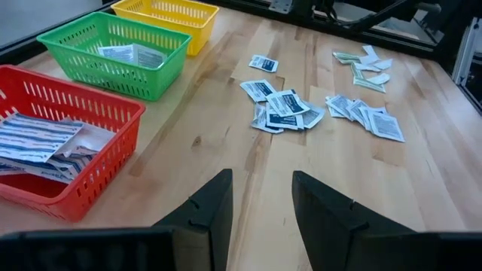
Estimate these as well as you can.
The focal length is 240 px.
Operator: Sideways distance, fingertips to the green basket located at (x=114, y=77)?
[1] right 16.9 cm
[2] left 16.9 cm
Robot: [2] left 16.9 cm
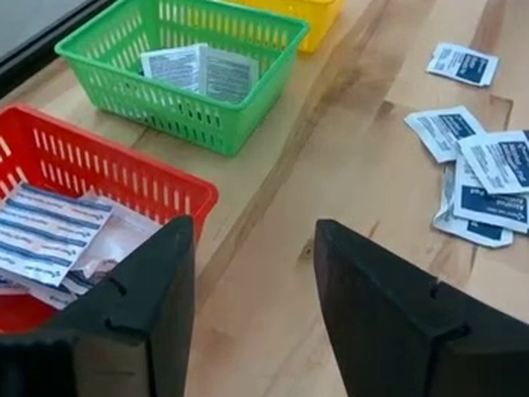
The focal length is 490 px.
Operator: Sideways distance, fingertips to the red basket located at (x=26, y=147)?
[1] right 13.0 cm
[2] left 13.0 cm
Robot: [2] left 13.0 cm
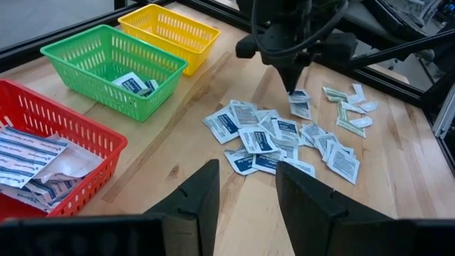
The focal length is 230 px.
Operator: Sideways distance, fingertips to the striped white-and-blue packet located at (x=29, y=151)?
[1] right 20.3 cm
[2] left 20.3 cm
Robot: [2] left 20.3 cm
